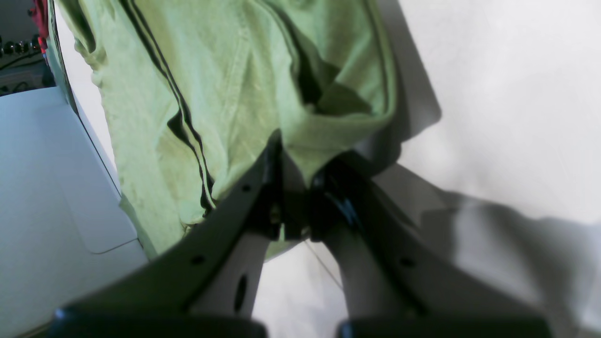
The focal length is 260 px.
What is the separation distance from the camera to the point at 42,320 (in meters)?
0.530

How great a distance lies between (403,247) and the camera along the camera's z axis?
0.062 m

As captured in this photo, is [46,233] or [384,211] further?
[46,233]

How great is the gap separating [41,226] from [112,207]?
0.468 feet

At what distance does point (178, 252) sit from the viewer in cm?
6.0

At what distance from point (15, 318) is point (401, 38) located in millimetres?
829

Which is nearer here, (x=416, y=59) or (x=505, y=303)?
(x=505, y=303)

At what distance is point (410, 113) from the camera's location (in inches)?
3.33

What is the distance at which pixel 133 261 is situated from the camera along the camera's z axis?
65.0 cm

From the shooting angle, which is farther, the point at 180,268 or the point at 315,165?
the point at 315,165

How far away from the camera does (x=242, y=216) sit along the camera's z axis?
2.82 inches

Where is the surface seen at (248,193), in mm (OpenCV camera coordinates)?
(-17, 8, 81)

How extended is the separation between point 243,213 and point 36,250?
0.786 metres

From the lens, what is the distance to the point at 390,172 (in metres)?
0.097

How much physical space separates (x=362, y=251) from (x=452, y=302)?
0.023 meters

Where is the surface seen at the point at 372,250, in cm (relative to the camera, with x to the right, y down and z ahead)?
(1.7, 1.9, 6.1)

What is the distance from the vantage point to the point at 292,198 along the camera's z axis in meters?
0.095

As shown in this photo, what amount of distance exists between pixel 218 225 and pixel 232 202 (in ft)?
0.035

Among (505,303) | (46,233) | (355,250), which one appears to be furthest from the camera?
(46,233)

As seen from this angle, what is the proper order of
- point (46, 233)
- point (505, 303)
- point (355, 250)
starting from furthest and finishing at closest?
point (46, 233)
point (355, 250)
point (505, 303)

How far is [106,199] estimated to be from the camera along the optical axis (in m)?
0.678

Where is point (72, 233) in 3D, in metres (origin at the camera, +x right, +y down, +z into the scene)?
(-0.555, 0.154, 0.616)

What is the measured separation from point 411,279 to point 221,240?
4.4 cm
